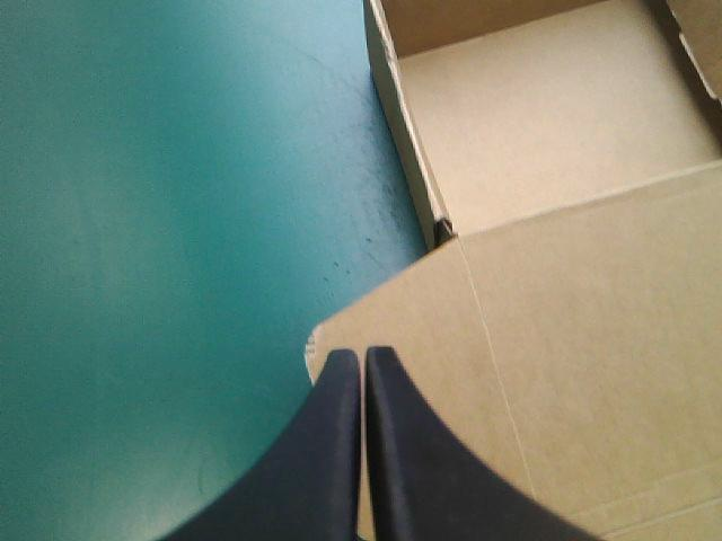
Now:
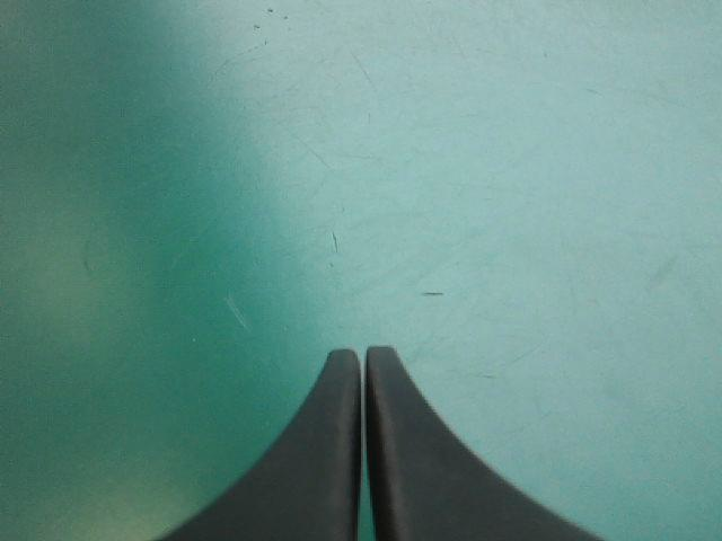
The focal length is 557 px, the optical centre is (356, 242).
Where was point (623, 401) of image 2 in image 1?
out of view
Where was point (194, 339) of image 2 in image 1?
out of view
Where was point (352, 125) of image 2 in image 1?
hidden
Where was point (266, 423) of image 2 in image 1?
out of view
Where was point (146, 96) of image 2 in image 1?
[244, 346]
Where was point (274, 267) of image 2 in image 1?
hidden
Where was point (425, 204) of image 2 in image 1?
hidden
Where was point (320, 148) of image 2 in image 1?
hidden
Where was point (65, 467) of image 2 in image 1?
out of view
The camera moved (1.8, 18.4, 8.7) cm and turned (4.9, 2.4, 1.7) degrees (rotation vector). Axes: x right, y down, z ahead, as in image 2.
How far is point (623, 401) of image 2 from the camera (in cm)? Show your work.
Match in image 1: out of view, so can't triangulate
Depth by eye: about 22.1 cm
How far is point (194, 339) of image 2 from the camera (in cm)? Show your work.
Match in image 1: out of view, so can't triangulate
Depth by eye: about 24.1 cm
